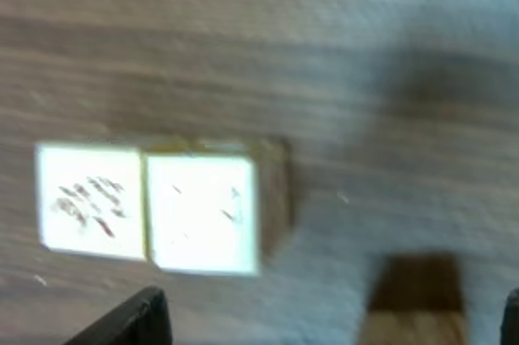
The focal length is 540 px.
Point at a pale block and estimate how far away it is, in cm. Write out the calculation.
Pixel: (90, 174)
Edge pixels: (91, 144), (91, 253)
Size in pixels = 253 - 144 = 109 px
Physical size ~ 2.9 cm
Depth = focal length * physical size / size in pixels = 540 * 2.9 / 109 = 14.4 cm
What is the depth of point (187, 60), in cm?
16.4
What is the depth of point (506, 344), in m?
0.092
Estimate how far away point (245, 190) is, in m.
0.134
